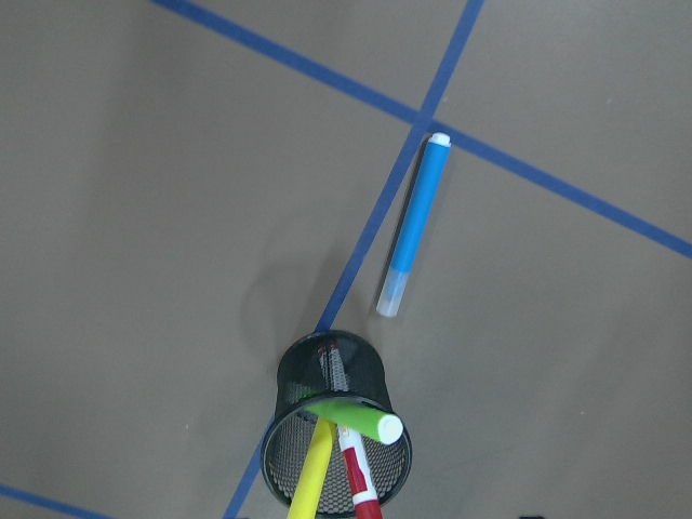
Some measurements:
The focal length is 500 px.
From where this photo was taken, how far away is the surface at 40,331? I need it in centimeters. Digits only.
36.6
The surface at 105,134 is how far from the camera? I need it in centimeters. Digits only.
32.5
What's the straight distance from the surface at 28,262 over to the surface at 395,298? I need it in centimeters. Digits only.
25.8
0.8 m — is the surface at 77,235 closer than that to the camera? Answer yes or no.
Yes
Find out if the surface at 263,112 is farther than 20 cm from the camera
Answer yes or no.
Yes
